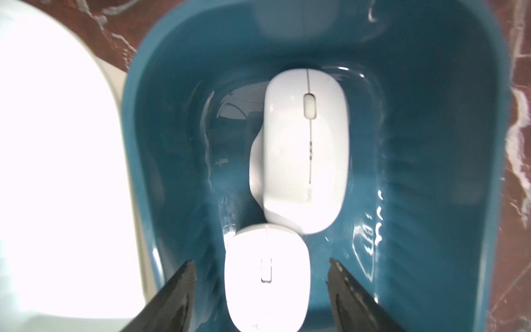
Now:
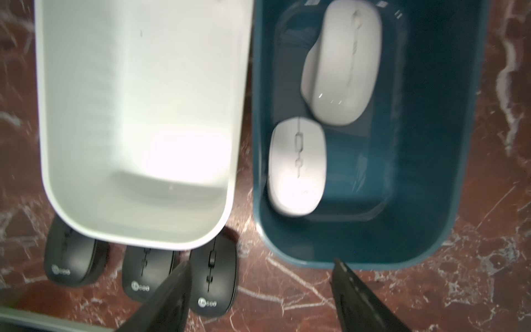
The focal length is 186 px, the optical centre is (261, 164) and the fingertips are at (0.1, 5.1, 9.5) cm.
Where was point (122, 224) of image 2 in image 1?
out of view
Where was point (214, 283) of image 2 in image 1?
out of view
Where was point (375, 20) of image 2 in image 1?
[338, 95]
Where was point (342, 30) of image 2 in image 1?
[290, 125]
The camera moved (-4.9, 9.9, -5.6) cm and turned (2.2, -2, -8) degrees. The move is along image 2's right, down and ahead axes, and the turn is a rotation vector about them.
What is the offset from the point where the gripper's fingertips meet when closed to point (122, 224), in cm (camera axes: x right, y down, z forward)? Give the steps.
In image 1: out of view, so can't triangulate
Depth ≈ 17.9 cm
Right of the camera ≈ -13.4 cm
Down from the camera ≈ 5.4 cm
From the fingertips = (right, down, depth) - fingertips = (-13.4, 5.4, 17.9) - (0.1, 5.1, 9.5) = (-13.5, 0.3, 8.4) cm
Between the fingers? no
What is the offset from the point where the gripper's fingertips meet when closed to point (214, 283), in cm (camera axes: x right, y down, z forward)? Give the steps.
In image 1: out of view, so can't triangulate
Depth ≈ 20.9 cm
Right of the camera ≈ -5.3 cm
Down from the camera ≈ 12.5 cm
From the fingertips = (right, down, depth) - fingertips = (-5.3, 12.5, 20.9) - (0.1, 5.1, 9.5) = (-5.4, 7.4, 11.4) cm
Between the fingers? no
